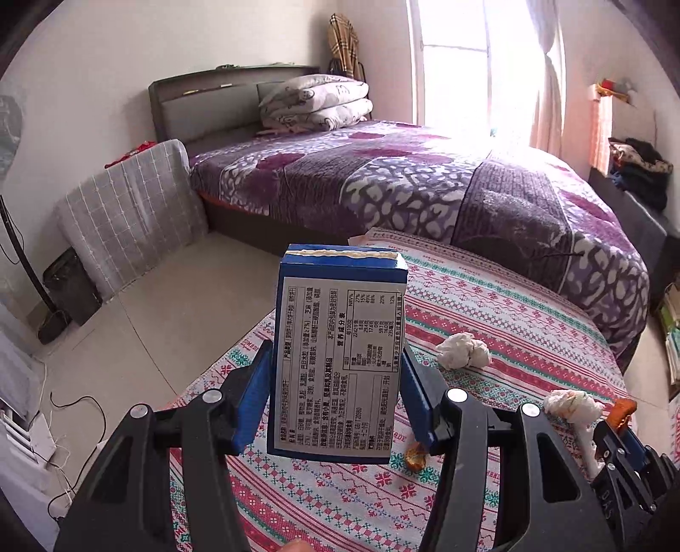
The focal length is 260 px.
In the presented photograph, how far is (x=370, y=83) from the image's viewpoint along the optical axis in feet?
6.80

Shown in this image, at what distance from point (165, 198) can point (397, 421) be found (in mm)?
1196

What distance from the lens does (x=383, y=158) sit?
70.9 centimetres

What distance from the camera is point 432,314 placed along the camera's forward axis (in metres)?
0.35

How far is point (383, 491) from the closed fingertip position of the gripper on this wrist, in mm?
180

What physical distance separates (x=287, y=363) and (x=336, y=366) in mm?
20

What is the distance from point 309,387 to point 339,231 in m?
0.59

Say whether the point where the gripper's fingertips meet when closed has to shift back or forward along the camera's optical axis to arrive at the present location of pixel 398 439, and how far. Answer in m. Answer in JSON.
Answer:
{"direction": "forward", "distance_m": 0.097}

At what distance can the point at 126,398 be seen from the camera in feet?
1.67

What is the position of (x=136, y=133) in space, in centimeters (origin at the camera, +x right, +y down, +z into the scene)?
(-114.9, -85.9, 100.3)

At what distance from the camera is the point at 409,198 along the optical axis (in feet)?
1.75

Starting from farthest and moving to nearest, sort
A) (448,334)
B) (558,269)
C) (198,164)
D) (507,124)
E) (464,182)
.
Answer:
1. (507,124)
2. (198,164)
3. (464,182)
4. (558,269)
5. (448,334)

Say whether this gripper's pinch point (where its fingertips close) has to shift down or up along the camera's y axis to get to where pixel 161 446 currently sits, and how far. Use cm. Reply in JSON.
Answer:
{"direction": "down", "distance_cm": 1.8}

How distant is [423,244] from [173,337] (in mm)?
745

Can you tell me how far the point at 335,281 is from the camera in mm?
110

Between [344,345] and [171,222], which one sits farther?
[171,222]

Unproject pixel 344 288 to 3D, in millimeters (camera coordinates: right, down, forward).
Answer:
(4, 3, 110)

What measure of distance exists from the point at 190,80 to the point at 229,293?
4.561ft

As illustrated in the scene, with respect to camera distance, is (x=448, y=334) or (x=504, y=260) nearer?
(x=448, y=334)

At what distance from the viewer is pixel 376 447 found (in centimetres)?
9.5

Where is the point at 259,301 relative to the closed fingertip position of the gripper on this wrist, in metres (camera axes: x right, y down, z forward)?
(-0.238, 0.028, 0.669)

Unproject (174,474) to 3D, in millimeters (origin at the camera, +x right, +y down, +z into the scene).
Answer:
(-145, 176, 154)

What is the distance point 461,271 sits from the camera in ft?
1.37

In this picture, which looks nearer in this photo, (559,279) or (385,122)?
(559,279)

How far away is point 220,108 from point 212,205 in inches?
31.06

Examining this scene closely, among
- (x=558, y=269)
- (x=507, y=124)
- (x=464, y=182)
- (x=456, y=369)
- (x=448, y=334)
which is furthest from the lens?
(x=507, y=124)

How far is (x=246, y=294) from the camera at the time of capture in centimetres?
82.6
